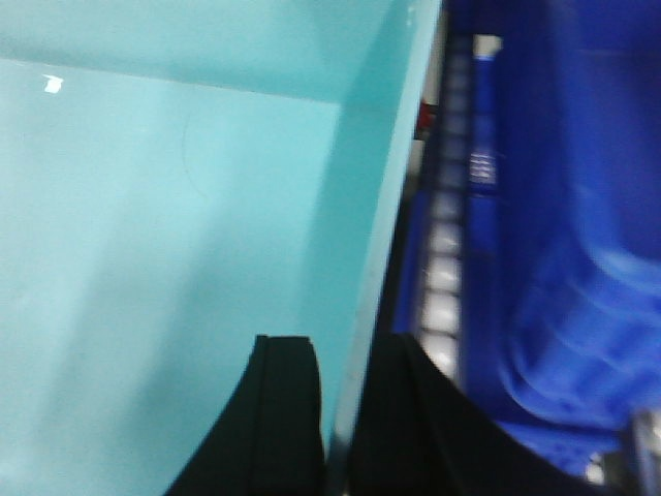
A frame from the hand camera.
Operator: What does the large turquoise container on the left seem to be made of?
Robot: Smooth plastic
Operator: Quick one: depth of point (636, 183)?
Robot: 0.476m.
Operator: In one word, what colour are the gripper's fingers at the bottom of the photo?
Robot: Black
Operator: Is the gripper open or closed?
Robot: The gripper is open, with a gap between its two fingers.
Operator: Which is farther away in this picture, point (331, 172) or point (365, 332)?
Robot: Point (331, 172).
